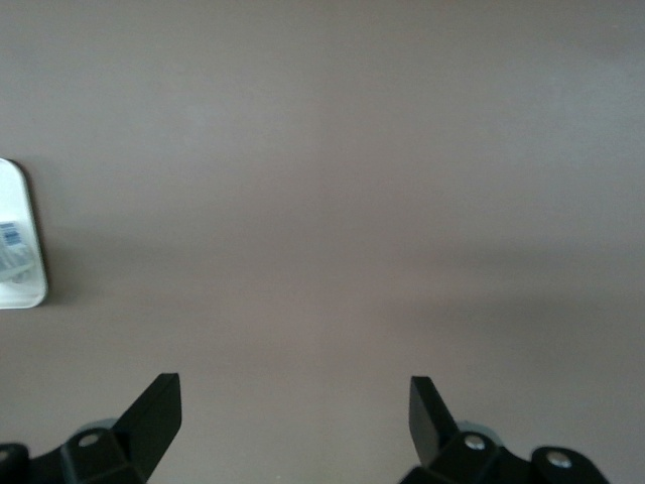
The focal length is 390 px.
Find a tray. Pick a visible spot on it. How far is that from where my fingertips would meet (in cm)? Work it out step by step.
Where the fingertips would meet: pixel (299, 385), depth ~ 16.4 cm
Tray: pixel (26, 287), depth ~ 57.3 cm
Forward = object depth - fingertip depth = 57.3 - 16.4 = 40.9 cm
Right of the fingertips ~ -43.2 cm
Down from the fingertips ~ 0.6 cm
Total distance = sqrt(forward**2 + right**2 + down**2) = sqrt(40.9**2 + (-43.2)**2 + 0.6**2) = 59.5 cm
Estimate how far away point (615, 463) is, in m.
0.58
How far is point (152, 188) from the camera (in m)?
0.54
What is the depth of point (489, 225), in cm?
52.5
